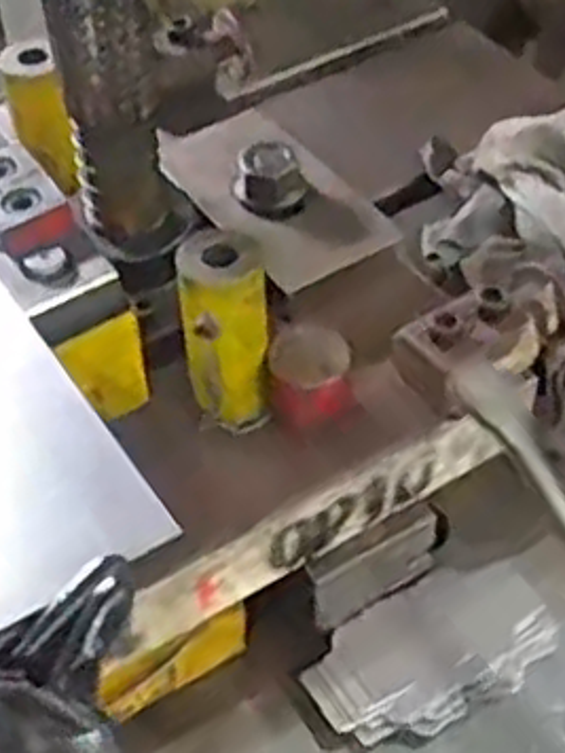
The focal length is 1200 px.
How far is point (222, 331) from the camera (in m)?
0.56
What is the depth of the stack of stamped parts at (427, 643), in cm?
63.2
